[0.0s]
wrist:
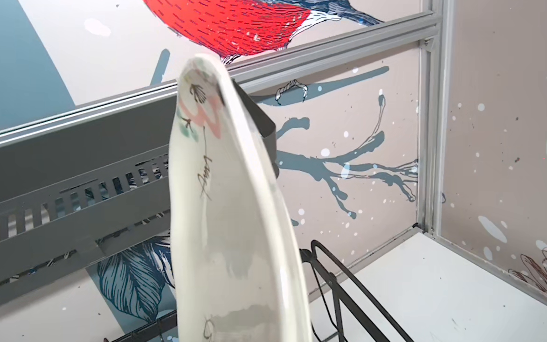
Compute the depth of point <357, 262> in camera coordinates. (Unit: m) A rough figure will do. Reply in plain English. The distance between the lens and point <357, 262> is 0.69 metres.
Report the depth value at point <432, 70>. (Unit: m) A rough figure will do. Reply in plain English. Point <432, 70> sits 0.59 metres from the camera.
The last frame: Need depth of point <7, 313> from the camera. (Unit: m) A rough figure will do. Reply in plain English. The range from the camera to point <7, 313> is 0.42 metres.
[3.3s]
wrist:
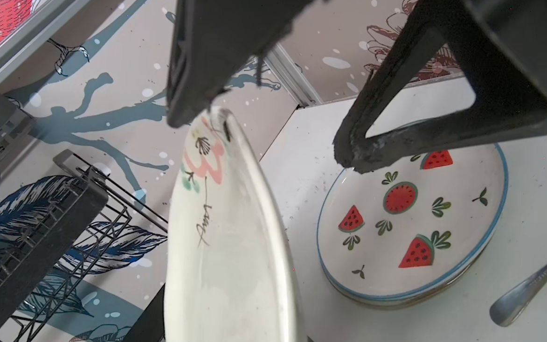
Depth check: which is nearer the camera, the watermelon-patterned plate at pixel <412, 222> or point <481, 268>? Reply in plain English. Between the watermelon-patterned plate at pixel <412, 222> and point <481, 268>, the one more in the foreground is point <481, 268>.
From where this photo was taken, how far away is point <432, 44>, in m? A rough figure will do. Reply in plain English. Relative to the camera, point <432, 44> sits at a depth of 0.12 metres.
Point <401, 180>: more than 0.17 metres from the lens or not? yep
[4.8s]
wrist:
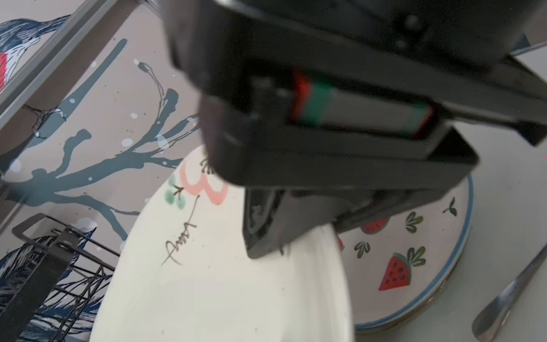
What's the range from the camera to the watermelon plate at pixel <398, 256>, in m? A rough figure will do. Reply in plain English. The photo places the watermelon plate at pixel <398, 256> at a depth of 0.28 metres.
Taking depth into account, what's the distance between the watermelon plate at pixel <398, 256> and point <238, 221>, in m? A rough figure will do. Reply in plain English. The straight-line distance between the watermelon plate at pixel <398, 256> and point <238, 221> is 0.19 metres.
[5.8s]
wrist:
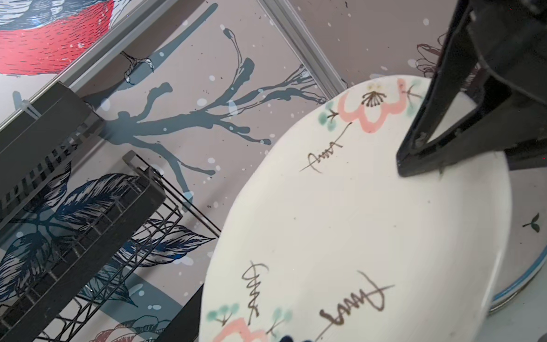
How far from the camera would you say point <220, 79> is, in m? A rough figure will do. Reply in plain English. The z-distance from the camera to point <220, 79> is 0.69 metres.
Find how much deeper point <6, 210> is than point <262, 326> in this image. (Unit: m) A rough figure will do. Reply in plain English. The range offset of point <6, 210> beyond point <262, 326> is 0.26 metres.
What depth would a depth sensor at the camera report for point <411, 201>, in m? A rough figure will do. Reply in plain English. Seen from the camera, point <411, 201> lies at a depth of 0.14 metres.
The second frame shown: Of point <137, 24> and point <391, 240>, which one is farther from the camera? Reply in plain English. Comparing point <137, 24> and point <391, 240>, the more distant object is point <137, 24>.
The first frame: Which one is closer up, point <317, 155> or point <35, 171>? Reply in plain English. From the camera's viewpoint, the closer of point <317, 155> and point <35, 171> is point <35, 171>.
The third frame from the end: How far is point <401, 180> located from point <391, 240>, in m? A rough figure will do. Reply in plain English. Taking depth into account, point <401, 180> and point <391, 240> are 0.07 metres apart.
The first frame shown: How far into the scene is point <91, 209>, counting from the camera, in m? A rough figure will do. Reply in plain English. Point <91, 209> is at a depth of 0.27 metres.
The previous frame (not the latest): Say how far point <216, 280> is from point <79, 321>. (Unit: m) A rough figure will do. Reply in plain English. The straight-line distance between point <216, 280> and point <79, 321> is 0.57 metres.
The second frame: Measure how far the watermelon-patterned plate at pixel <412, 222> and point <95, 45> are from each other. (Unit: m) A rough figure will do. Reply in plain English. In the real scene, the watermelon-patterned plate at pixel <412, 222> and point <95, 45> are separated by 0.59 metres, point to point.
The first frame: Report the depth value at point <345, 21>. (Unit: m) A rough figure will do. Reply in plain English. Measured from the camera, point <345, 21> is 0.52 metres away.
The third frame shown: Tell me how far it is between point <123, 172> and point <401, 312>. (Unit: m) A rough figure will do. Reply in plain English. Measured in 3D, the distance from point <123, 172> to point <401, 312> is 0.57 metres.
